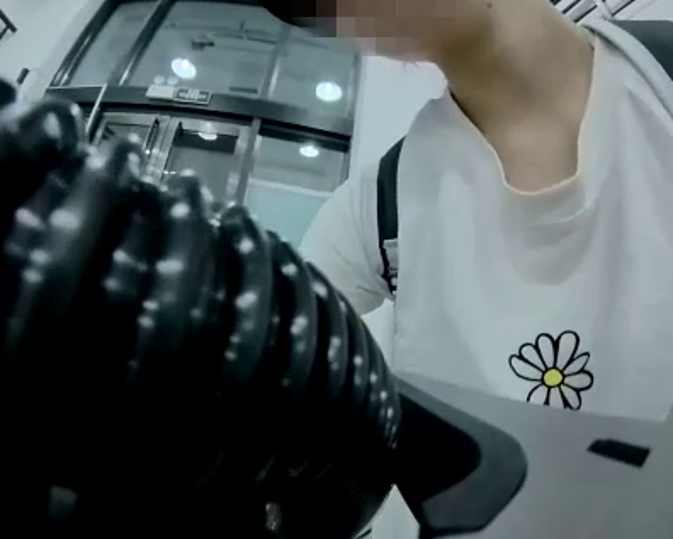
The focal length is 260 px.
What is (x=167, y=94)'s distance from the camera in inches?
68.94

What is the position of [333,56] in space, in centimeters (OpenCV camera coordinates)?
(-0.8, -240.7, 237.1)

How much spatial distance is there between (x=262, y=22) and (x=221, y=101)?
4.583 feet

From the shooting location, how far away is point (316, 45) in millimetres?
2315

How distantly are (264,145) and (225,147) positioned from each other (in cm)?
34.9

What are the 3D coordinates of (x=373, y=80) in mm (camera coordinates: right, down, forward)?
(355, -1741, 2018)

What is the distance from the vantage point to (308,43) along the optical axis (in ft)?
7.513

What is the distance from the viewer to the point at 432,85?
215.5cm

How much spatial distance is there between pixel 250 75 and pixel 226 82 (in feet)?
0.841

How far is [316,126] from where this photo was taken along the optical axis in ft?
6.899

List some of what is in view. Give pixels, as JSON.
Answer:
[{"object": "white T-shirt", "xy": [634, 278]}]

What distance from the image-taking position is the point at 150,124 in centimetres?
178.2

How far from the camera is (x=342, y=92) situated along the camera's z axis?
7.819ft

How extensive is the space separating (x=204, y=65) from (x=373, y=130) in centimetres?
191.3

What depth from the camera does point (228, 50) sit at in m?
2.069
